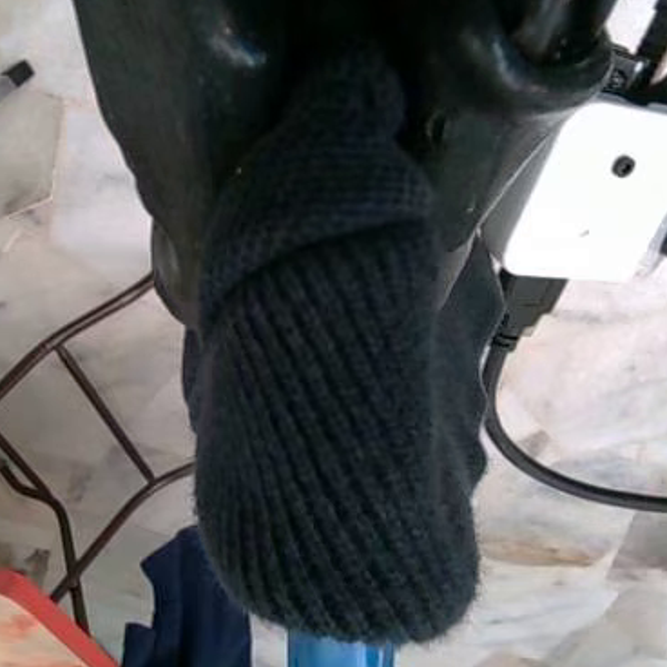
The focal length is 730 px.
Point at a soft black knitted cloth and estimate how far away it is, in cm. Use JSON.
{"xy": [336, 397], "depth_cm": 5.2}
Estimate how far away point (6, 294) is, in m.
1.165
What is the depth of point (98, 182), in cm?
101.1
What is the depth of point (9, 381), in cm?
103.2
